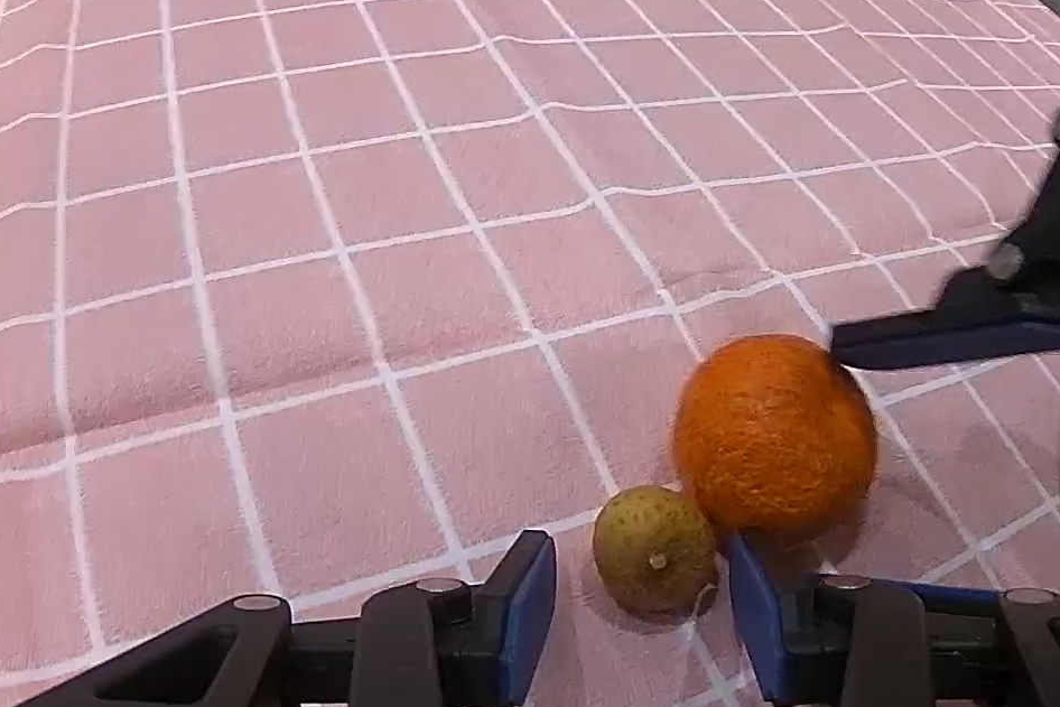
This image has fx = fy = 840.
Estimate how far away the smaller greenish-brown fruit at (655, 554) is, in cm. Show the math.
Real span ~ 2.7 cm
Edge pixels: (640, 485), (669, 618)
Span in the image = sqrt((669 - 640)**2 + (618 - 485)**2) = 136 px
Distance from the camera = focal length * real span / span in the image = 840 * 2.7 / 136 = 16.7 cm
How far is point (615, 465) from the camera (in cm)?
19.0
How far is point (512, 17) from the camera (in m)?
0.311
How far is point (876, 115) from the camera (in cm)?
32.9
